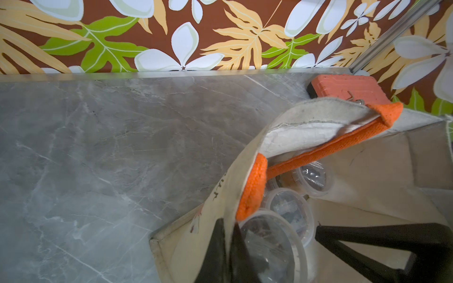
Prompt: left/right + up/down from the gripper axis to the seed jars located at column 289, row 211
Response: 3.3 in right / 3.3 in down

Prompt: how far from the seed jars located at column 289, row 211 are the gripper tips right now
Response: 5.7 in

